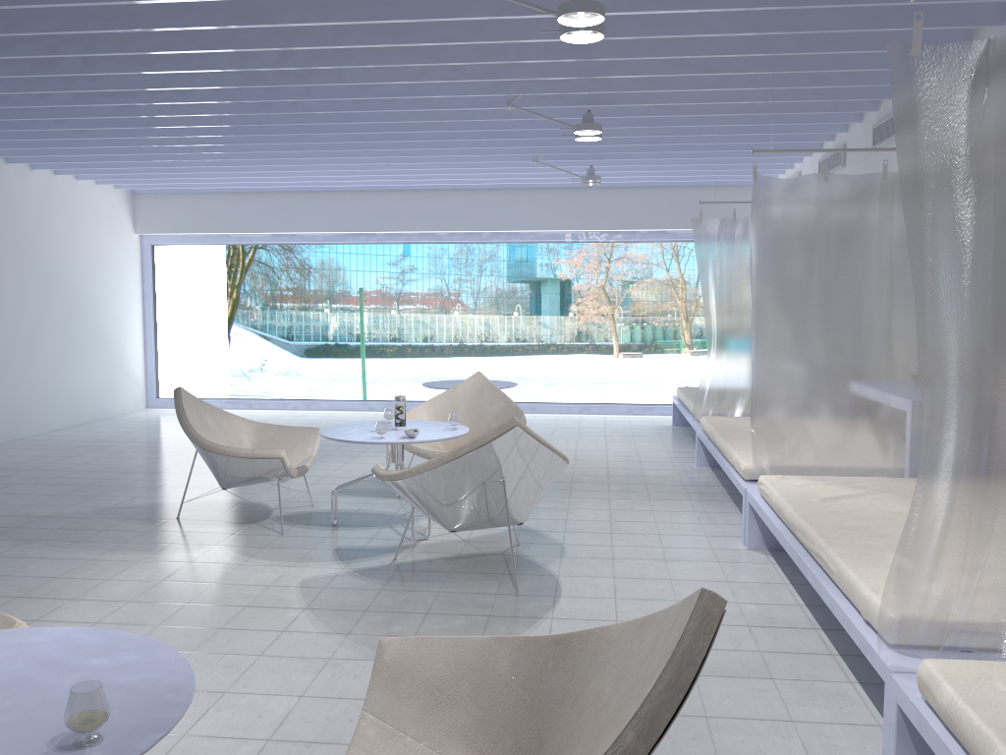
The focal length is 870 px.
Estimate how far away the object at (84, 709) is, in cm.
139.3
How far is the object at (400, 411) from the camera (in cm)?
481.4
